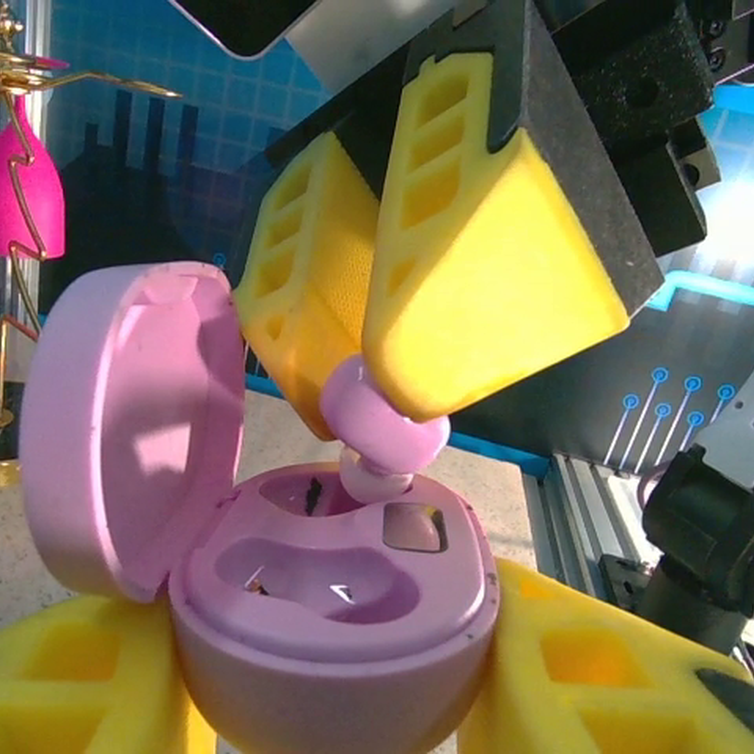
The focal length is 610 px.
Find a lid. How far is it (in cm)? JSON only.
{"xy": [131, 424], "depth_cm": 8.0}
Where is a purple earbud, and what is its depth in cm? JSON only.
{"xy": [377, 428], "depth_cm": 8.8}
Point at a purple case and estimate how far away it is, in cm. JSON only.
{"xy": [327, 627], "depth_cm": 6.1}
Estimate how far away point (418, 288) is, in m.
0.08
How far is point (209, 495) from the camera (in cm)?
9.7
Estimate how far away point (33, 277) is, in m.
0.81
